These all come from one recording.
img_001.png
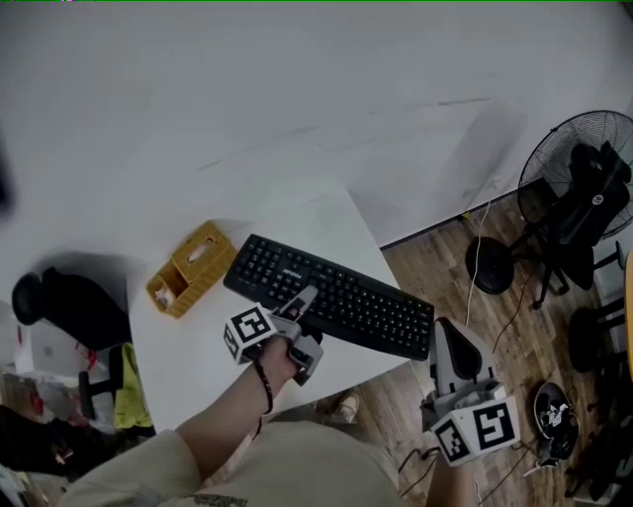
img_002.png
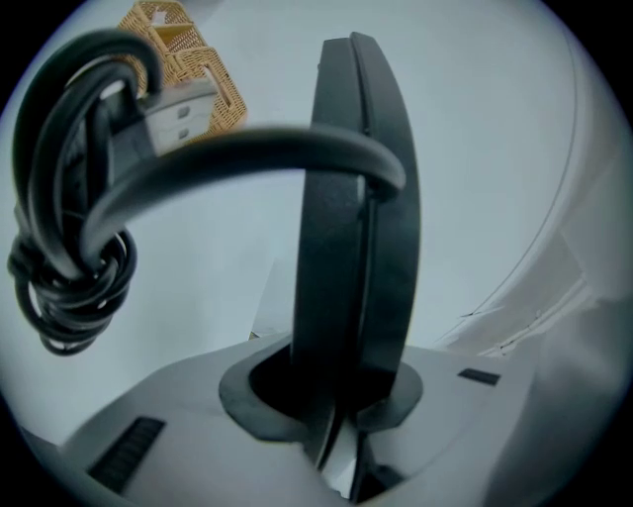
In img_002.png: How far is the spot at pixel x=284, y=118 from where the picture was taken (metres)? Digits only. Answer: 0.274
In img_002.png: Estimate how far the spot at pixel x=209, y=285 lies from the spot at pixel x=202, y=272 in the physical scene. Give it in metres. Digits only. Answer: 0.029
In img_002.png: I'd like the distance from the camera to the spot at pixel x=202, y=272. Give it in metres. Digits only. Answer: 0.240
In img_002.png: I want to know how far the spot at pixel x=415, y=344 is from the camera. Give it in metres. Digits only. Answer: 1.609
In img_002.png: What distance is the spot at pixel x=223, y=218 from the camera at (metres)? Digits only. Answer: 0.311
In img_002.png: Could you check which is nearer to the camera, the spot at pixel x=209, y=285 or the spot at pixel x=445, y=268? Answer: spot at pixel x=209, y=285
